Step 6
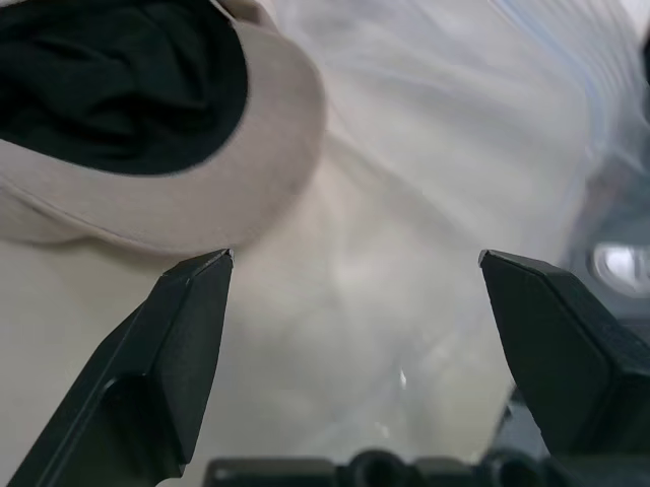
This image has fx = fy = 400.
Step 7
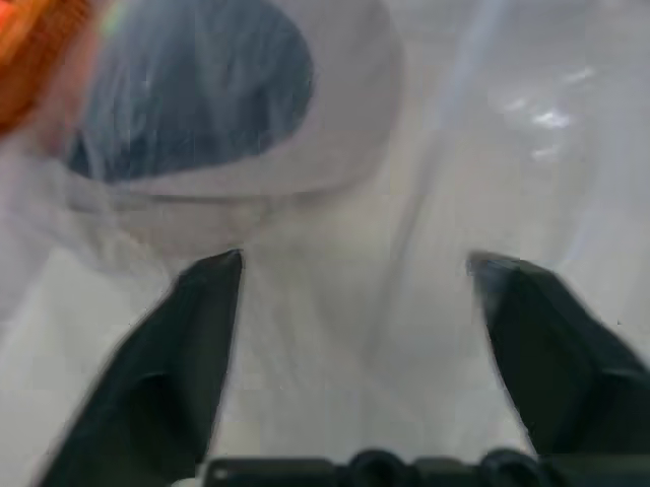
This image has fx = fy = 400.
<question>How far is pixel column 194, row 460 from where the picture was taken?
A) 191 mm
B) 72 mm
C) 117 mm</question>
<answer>B) 72 mm</answer>
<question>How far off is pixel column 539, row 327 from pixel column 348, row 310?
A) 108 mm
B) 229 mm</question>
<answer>A) 108 mm</answer>
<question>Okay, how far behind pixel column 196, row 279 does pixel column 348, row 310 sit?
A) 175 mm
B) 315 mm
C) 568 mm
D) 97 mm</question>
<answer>D) 97 mm</answer>
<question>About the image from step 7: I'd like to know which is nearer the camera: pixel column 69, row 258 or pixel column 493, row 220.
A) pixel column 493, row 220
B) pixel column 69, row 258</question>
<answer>A) pixel column 493, row 220</answer>
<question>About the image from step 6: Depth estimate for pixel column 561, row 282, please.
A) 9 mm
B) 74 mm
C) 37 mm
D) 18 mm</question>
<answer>B) 74 mm</answer>
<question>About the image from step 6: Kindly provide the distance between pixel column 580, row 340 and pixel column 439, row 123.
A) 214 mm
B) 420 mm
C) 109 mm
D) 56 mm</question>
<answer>A) 214 mm</answer>
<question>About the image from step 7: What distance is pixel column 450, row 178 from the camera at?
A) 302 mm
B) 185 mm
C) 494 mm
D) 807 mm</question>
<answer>B) 185 mm</answer>
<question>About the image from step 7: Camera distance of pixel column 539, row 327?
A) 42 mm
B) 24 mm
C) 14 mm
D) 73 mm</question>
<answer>D) 73 mm</answer>
